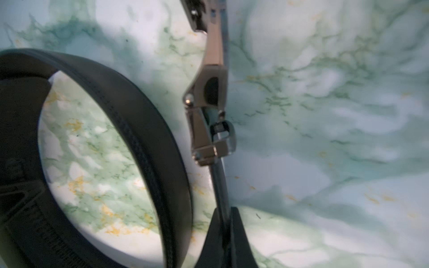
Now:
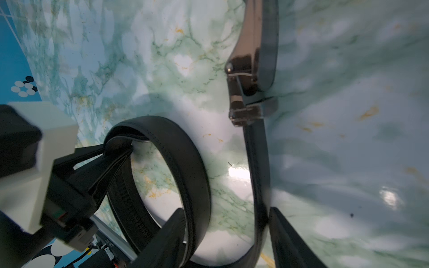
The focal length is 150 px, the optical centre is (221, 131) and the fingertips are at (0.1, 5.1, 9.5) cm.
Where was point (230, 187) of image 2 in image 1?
[252, 242]
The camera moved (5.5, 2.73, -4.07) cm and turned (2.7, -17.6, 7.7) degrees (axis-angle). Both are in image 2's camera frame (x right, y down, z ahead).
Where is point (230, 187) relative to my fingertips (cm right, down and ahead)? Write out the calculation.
In image 1: (252, 242)
Lens distortion: small
Corrected for the turn = (252, 242) rotated by (-2.7, 17.6, -7.7) degrees = (327, 261)
Disparity in x = 327 - 230 = 97 px
Pixels from centre = 327 - 221 = 106 px
Depth = (focal length · move right - pixels from centre · move ahead) / disparity = (150 · 5.5 - 106 · (-4.07)) / 97 = (825 - (-431.42)) / 97 = 1256.42 / 97 = 13.0 cm
Right of the camera ≈ 0.8 cm
Down from the camera ≈ 4.6 cm
Offset = (right, down, depth) - fingertips = (0.8, 4.6, 13.0) - (0.1, 5.1, 9.5) = (0.7, -0.5, 3.5) cm
Between the fingers? no
